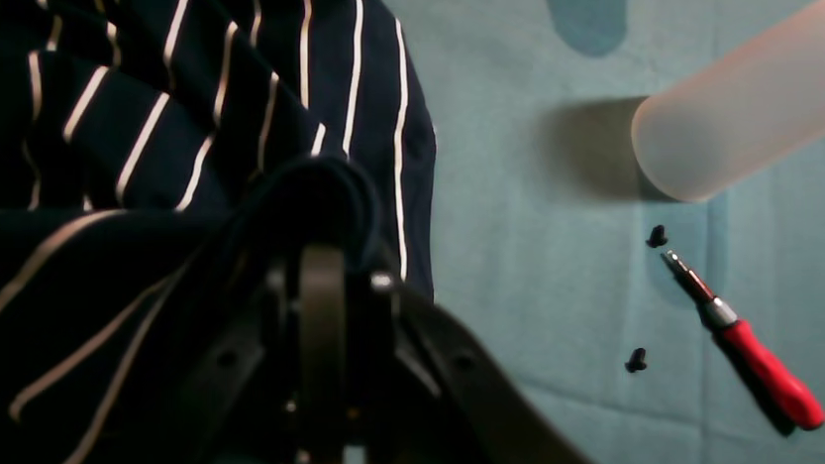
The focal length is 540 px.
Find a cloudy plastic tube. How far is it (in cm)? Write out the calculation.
Location: (774, 90)
Opposite edges: (749, 39), (807, 145)
Span in the image = sqrt((807 - 749)**2 + (145 - 39)**2) = 121 px
True span ~ 6.9 cm
Depth = focal length * true span / span in the image = 540 * 6.9 / 121 = 30.8 cm
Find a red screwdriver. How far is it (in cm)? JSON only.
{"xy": [759, 362], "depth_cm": 35.8}
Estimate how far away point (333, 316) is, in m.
0.10
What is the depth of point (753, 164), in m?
0.34
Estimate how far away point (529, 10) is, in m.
0.37
